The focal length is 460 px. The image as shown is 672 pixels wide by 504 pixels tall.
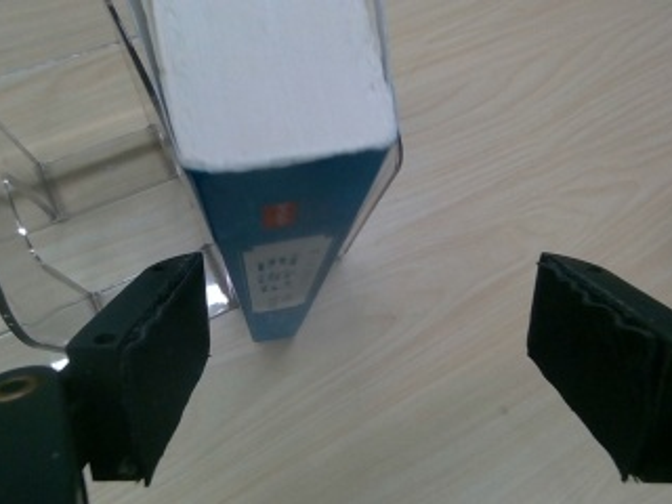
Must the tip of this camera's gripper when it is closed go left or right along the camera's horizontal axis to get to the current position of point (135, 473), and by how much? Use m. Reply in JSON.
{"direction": "left", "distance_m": 0.037}

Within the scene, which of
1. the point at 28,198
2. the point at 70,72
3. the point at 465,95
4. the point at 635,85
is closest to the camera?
the point at 28,198

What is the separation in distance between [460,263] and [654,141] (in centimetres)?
22.0

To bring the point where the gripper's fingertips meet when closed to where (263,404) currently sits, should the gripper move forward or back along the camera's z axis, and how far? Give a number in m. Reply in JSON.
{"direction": "forward", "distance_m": 0.165}

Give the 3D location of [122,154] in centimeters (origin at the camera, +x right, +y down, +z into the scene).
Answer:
(-14.6, -6.7, 30.6)

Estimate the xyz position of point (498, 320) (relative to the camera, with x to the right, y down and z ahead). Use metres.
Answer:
(0.114, 0.048, 0.322)

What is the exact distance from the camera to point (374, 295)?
311mm

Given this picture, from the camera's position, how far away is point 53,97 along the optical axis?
309mm

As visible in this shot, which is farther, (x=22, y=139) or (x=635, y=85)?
(x=635, y=85)

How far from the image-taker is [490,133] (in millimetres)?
366

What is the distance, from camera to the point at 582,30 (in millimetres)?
418

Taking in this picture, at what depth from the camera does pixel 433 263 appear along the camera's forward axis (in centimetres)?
32.5

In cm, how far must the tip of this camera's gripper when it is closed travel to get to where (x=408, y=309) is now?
20.5

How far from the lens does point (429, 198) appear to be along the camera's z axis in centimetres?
33.9

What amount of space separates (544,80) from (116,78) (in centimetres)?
34.4

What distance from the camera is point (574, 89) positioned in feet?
1.30

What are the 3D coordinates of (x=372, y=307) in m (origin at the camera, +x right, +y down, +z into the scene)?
(0.024, 0.037, 0.308)

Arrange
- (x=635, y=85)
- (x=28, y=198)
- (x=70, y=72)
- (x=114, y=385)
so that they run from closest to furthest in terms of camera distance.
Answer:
(x=114, y=385) < (x=28, y=198) < (x=70, y=72) < (x=635, y=85)

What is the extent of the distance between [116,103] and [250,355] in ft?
0.66

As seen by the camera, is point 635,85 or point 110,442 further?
point 635,85

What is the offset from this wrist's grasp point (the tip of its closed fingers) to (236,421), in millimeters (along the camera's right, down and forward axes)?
(-67, 94, 159)

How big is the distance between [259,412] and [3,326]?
16.1 centimetres

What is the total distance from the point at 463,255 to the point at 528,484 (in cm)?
15.4

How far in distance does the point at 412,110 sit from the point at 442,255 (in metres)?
0.12

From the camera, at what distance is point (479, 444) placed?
294 mm

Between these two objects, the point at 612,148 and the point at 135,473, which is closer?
the point at 135,473

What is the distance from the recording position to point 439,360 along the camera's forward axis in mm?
306
